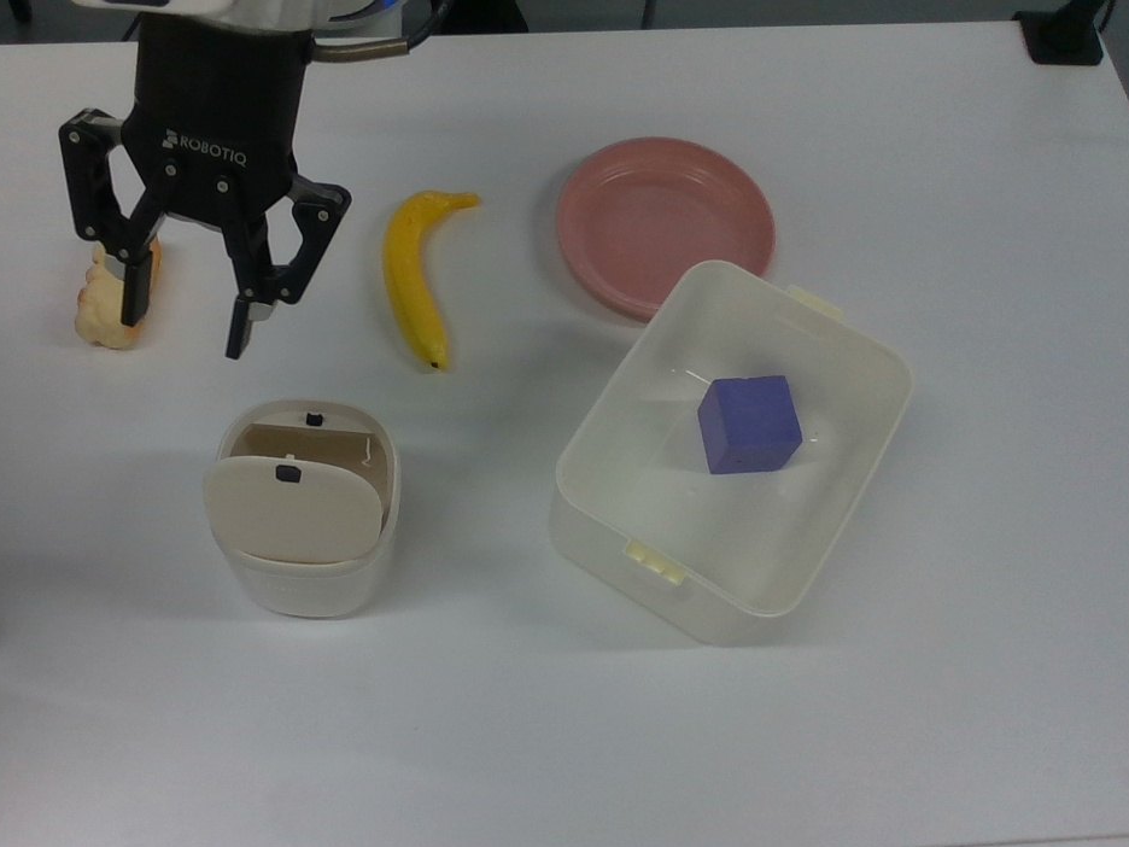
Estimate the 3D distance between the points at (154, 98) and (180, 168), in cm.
4.0
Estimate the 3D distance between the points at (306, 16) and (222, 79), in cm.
4.4
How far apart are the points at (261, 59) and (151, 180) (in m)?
0.088
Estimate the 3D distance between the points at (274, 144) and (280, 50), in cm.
4.3
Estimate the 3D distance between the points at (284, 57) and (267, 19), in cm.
2.4
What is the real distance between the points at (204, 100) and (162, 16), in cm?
3.9
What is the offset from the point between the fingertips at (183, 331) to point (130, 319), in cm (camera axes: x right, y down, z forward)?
-2.6, -0.6, -0.9
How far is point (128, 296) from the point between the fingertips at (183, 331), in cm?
3.5
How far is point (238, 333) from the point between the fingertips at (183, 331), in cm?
3.7
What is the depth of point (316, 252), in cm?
52.3
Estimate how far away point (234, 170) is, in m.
0.508
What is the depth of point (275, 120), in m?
0.482
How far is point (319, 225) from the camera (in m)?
0.514
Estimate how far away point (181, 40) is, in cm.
45.2
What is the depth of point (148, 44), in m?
0.465
